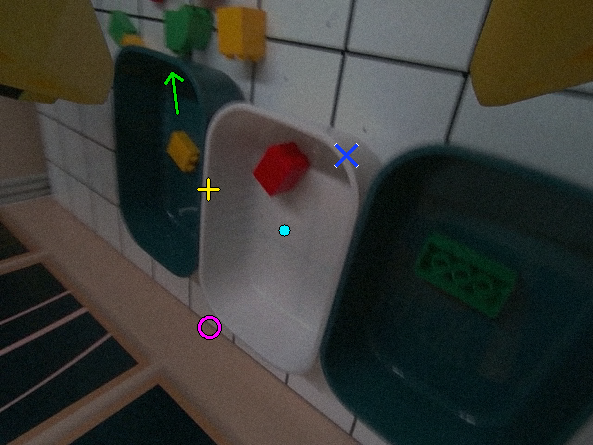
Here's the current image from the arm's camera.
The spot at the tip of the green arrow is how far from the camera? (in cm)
43.3 cm
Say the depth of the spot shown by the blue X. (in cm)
25.4 cm
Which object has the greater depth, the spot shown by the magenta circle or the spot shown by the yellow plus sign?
the spot shown by the magenta circle
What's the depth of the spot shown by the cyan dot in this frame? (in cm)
39.6 cm
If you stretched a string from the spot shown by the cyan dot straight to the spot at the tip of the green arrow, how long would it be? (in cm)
23.2 cm
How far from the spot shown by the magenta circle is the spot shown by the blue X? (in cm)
39.5 cm
